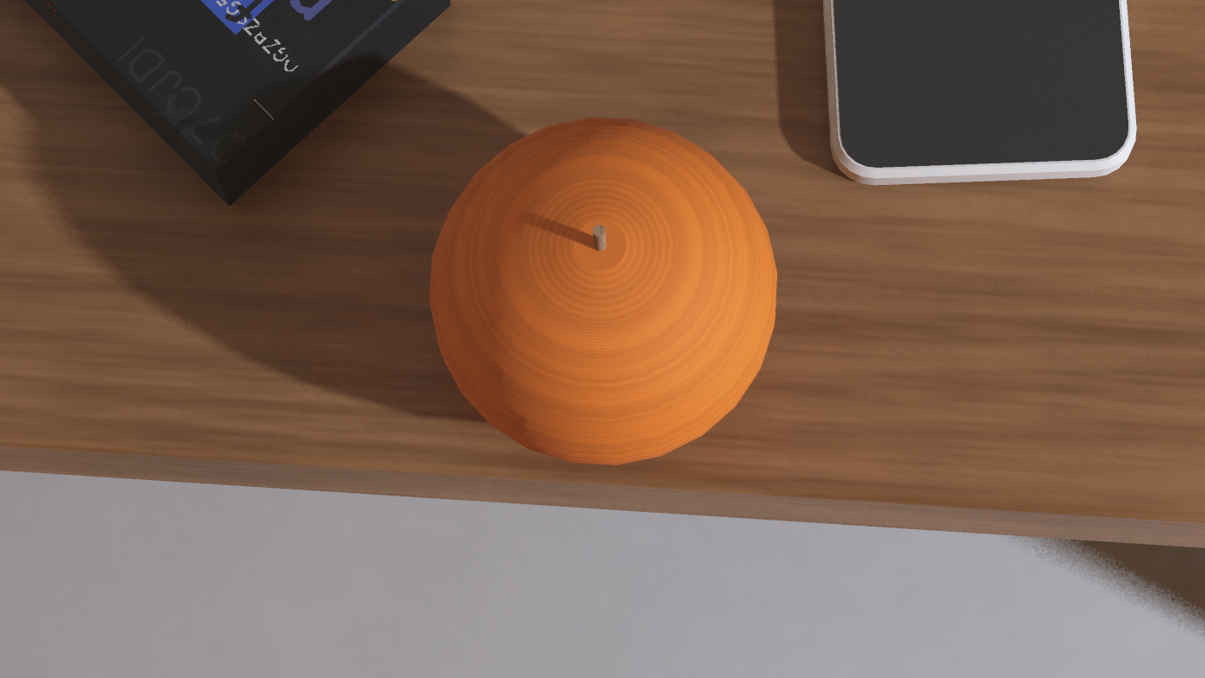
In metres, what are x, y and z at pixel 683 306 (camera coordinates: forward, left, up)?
(0.659, -0.016, 0.007)

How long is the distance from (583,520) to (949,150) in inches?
28.37

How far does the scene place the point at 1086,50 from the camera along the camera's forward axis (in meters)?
0.730

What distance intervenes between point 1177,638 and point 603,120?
31.05 inches

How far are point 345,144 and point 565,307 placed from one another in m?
0.102

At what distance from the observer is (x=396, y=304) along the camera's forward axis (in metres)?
0.726

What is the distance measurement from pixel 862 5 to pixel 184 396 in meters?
0.176

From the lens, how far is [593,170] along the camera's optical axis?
66.5cm

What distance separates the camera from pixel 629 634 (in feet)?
4.644

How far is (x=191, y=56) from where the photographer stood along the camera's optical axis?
2.345 feet

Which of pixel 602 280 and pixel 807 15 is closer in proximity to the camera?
pixel 602 280

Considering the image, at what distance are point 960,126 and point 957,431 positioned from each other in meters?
0.069

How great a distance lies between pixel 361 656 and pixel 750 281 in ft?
2.534

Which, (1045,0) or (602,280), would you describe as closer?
(602,280)

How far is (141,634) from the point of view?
1420mm

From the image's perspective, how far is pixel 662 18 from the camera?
742mm

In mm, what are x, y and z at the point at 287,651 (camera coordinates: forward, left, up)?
(1417, 137, -136)

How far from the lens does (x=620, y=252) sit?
65.7cm

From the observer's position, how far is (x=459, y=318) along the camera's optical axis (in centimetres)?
67.0

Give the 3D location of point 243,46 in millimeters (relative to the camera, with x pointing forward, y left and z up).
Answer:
(715, 79, 65)
